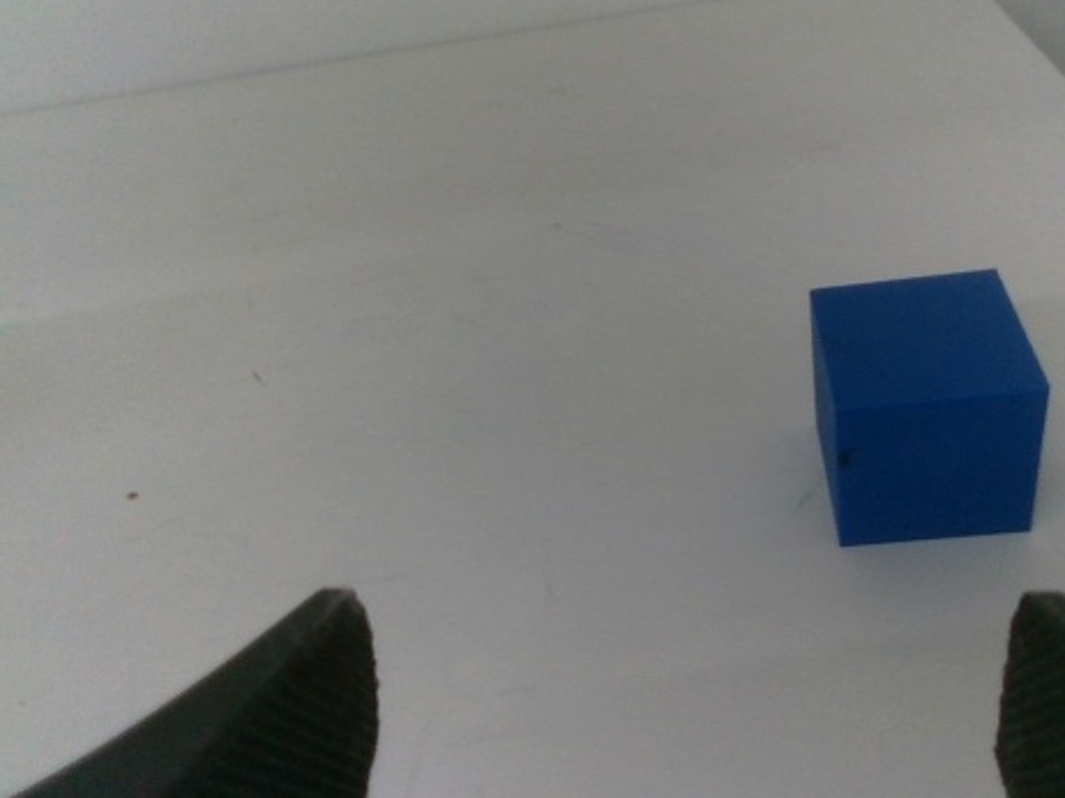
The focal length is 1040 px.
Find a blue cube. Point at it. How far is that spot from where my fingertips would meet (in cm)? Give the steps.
Where the fingertips would meet: pixel (694, 659), depth ≈ 11.9 cm
Blue cube: pixel (927, 407), depth ≈ 24.9 cm
Ahead = object depth - fingertip depth = 24.9 - 11.9 = 13.0 cm
Right of the fingertips ≈ 6.3 cm
Down from the fingertips ≈ -2.6 cm
Straight-line distance = √(ahead² + right² + down²) = √(13.0² + 6.3² + (-2.6)²) = 14.7 cm
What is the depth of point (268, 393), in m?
0.37
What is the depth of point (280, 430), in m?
0.35
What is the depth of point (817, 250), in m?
0.39
